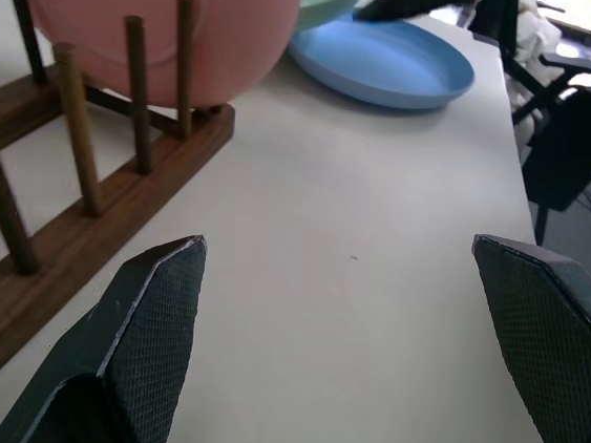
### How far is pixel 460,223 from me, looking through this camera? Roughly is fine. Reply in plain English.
The z-distance from the camera to pixel 460,223 is 27 cm.

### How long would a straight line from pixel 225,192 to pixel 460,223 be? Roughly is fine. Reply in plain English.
The 3D distance between pixel 225,192 and pixel 460,223 comes to 15 cm.

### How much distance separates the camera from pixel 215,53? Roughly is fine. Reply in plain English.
The distance between the lens and pixel 215,53 is 21 cm.

